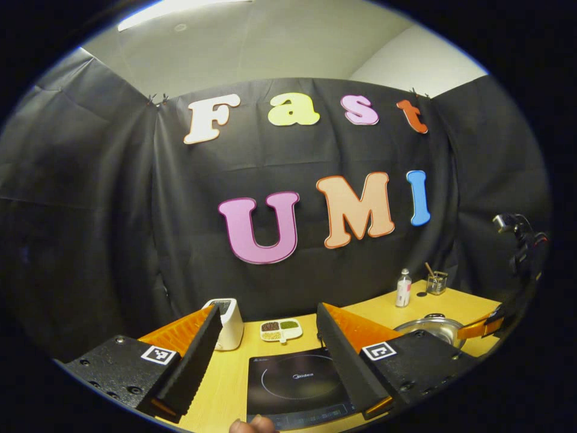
I'm trying to figure out how much farther back the spot at pixel x=371, y=254 is than the spot at pixel x=116, y=204. Any idea?
Answer: The spot at pixel x=371, y=254 is farther by 287 millimeters.
Looking at this photo, is the spot at pixel x=142, y=178 farther from the camera than the spot at pixel x=189, y=91?
Answer: No
Is the gap between the camera and the spot at pixel x=183, y=215 smaller than 1000 millimeters?
Answer: Yes
